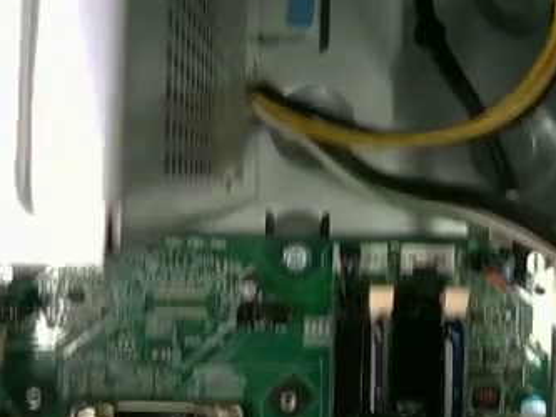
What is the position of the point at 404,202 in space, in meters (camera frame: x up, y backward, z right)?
(0.002, -0.197, 0.038)

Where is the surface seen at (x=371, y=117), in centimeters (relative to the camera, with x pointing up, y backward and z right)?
(2.9, -20.9, 3.0)

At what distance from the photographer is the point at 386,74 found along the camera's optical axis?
209 millimetres

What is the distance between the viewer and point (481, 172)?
0.208m

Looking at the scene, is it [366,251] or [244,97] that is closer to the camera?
[244,97]

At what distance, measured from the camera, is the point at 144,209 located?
68 millimetres

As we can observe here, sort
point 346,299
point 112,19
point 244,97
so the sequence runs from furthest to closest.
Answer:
point 346,299 > point 244,97 > point 112,19

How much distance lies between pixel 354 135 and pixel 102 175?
4.75 inches

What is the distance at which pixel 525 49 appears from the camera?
0.207 meters

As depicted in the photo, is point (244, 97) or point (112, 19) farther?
point (244, 97)

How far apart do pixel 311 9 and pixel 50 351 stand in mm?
131

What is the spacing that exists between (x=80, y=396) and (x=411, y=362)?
0.099m

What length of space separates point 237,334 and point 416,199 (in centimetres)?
6.7

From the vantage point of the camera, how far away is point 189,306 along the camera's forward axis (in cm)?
20.3

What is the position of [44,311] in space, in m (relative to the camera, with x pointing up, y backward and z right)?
(-0.030, -0.205, -0.069)

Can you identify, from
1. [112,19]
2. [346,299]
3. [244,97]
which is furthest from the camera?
[346,299]

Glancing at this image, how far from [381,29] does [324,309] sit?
3.55 inches

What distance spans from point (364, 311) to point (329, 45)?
8.4 centimetres

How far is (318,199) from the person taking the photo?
0.689ft

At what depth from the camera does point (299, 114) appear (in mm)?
181

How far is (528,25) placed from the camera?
20.7cm

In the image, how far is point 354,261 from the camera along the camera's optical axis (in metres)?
0.197
